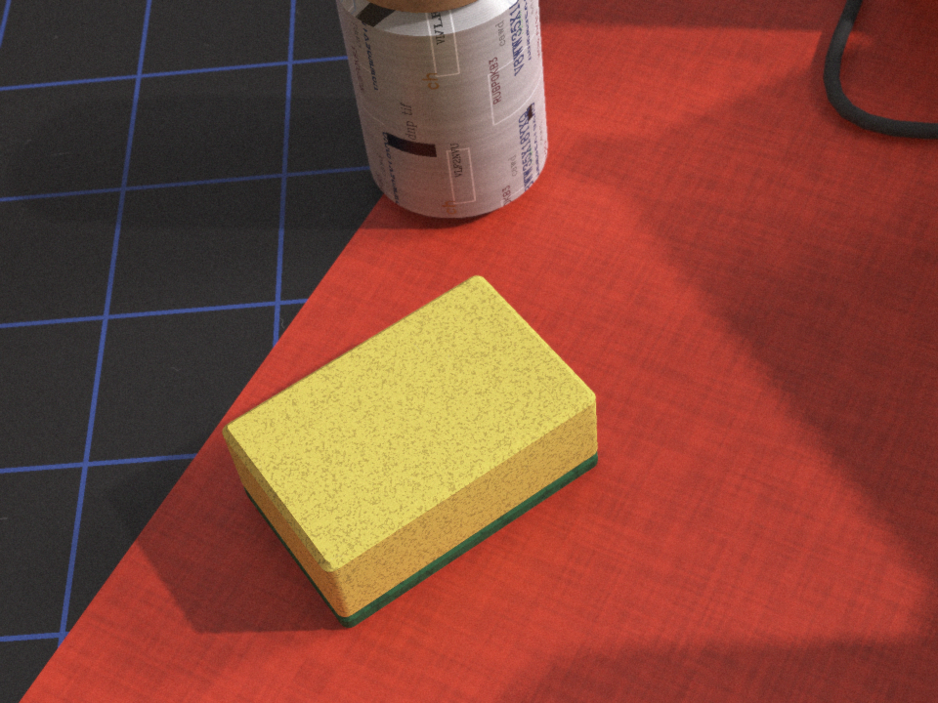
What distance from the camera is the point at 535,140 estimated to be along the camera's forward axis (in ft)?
1.69

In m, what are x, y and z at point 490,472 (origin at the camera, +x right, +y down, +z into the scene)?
(0.006, 0.034, 0.425)

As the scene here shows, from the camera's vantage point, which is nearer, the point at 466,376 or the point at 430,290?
the point at 466,376

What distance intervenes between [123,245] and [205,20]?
118mm

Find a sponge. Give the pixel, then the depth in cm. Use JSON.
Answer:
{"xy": [414, 447], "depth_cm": 42.8}

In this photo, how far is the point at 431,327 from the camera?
45.3 centimetres

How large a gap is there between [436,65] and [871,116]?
0.17m

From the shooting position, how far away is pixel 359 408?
43.8cm

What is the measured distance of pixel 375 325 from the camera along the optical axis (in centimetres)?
50.3

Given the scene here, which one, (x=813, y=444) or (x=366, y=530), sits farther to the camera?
(x=813, y=444)

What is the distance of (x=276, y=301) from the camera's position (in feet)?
1.68

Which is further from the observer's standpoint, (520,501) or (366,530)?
(520,501)

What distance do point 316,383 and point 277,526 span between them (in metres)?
0.04

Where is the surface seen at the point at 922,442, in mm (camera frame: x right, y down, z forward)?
(137, 28, 458)

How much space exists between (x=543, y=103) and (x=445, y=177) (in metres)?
0.04

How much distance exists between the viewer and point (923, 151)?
52.7 centimetres

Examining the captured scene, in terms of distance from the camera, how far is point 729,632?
426mm

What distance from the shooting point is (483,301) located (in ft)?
1.50
